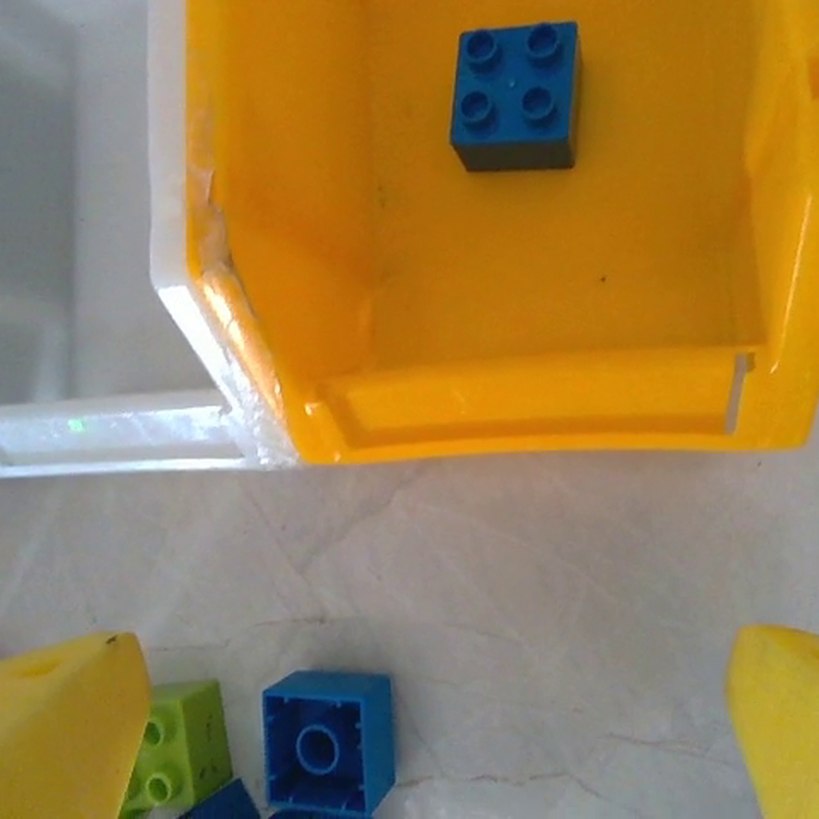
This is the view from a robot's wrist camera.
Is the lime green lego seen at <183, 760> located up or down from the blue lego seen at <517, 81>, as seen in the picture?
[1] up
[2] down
[2]
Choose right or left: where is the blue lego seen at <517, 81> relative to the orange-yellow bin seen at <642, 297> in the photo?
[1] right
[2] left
[2]
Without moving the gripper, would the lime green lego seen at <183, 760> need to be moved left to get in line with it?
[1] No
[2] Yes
[1]
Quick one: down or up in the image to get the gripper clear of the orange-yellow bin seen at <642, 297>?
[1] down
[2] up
[1]
